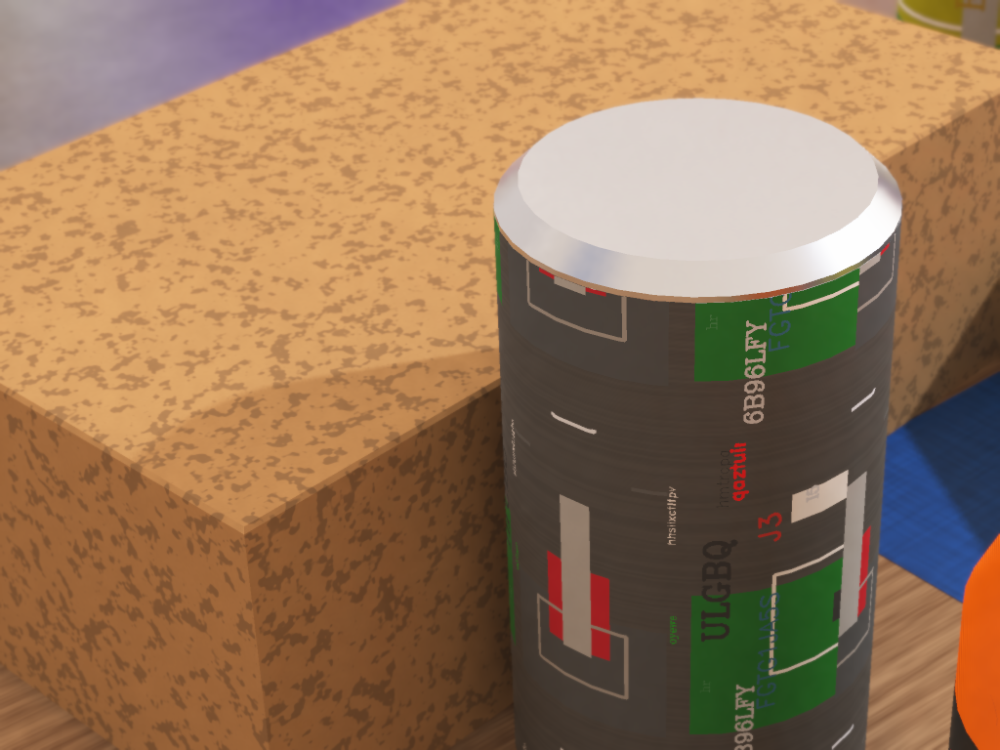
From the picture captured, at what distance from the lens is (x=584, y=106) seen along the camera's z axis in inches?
19.39

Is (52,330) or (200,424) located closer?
(200,424)

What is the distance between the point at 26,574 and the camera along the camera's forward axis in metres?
0.425

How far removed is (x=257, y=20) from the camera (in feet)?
8.065

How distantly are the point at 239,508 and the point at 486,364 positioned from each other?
5.9 cm

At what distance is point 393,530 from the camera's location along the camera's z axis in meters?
0.389

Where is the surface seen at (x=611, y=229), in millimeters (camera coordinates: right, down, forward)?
(17, -23, 344)

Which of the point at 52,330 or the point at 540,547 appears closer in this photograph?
the point at 540,547

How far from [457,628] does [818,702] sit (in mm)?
70

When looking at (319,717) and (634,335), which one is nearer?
(634,335)

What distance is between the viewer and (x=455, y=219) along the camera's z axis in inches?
17.69

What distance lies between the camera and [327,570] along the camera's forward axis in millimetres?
379

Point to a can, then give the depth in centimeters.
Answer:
(694,427), 34.5 centimeters

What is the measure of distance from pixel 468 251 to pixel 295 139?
0.066 metres

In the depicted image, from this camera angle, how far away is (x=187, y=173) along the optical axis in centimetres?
47.1

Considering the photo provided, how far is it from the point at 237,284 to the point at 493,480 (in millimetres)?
66

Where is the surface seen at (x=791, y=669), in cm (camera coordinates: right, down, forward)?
(4.9, 5.0, 37.5)

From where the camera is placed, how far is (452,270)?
0.431 metres
